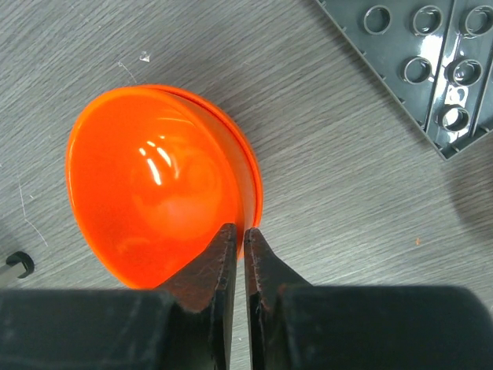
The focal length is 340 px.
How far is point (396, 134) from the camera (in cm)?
20.1
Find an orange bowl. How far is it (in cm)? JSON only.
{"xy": [163, 177], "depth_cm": 19.2}
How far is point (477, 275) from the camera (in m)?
0.215
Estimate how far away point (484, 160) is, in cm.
19.5
